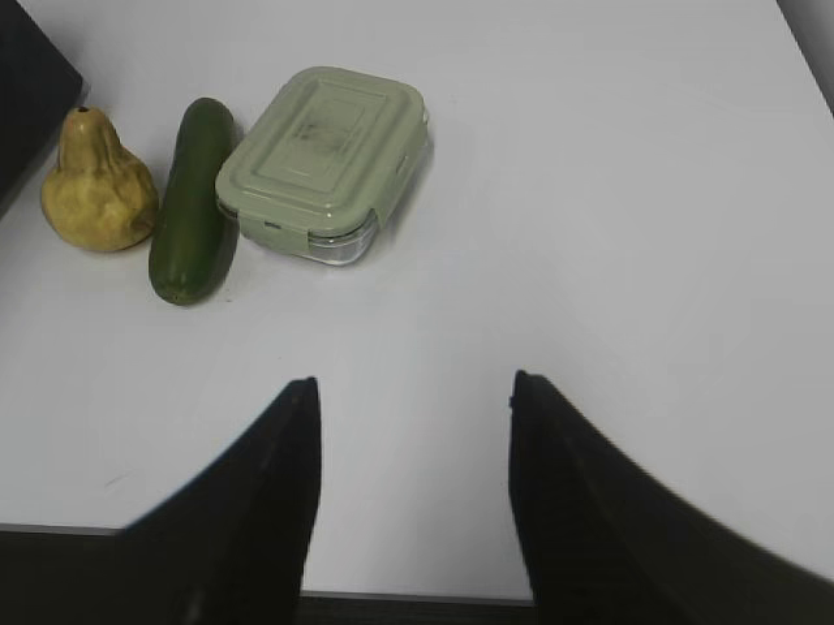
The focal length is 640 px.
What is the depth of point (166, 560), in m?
0.066
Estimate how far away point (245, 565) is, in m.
0.072
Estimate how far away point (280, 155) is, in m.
0.395
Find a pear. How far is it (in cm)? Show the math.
Location: (99, 198)
Edge pixels: (48, 221), (133, 155)
Span in pixels = √((133 − 48)² + (221 − 155)²) = 108 px
Actual span ≈ 6.4 cm
Distance from the camera = focal length × actual span / span in pixels = 640 × 6.4 / 108 = 37.9 cm
